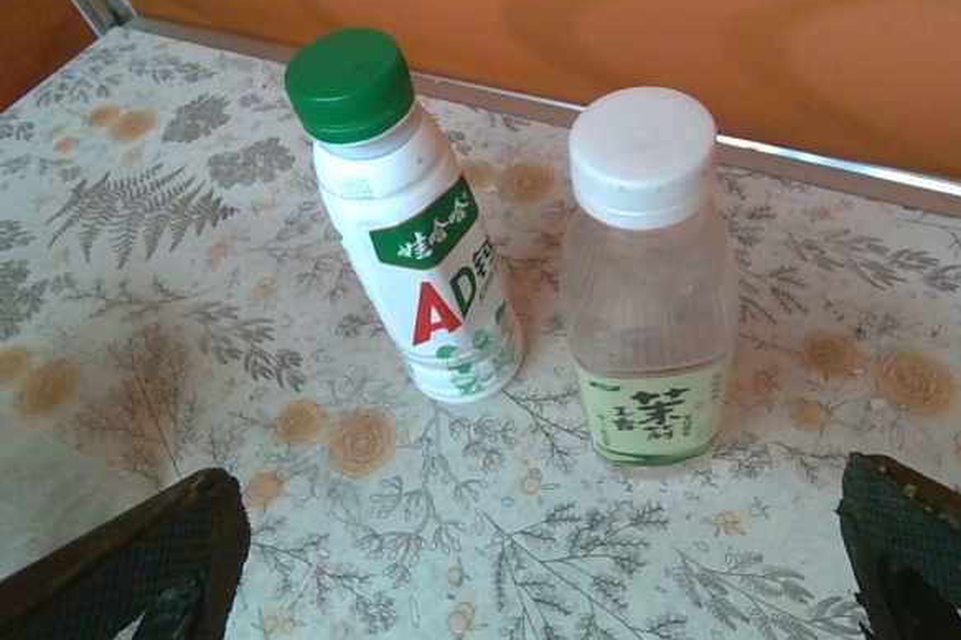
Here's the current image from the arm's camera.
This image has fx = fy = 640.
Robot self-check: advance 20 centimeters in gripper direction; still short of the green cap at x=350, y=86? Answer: no
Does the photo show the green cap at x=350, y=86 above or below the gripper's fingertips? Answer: above
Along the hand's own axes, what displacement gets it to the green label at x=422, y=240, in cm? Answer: left by 4.3 centimeters, then down by 2.5 centimeters, then forward by 15.2 centimeters
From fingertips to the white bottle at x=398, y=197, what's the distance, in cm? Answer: about 15.3 centimeters
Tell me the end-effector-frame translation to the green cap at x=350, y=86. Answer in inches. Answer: left by 2.3 inches, then up by 1.4 inches, then forward by 5.3 inches
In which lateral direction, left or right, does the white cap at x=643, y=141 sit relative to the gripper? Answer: right
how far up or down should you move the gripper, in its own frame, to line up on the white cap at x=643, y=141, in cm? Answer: up by 2.9 centimeters
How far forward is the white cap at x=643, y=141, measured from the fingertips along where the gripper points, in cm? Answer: about 9.3 centimeters
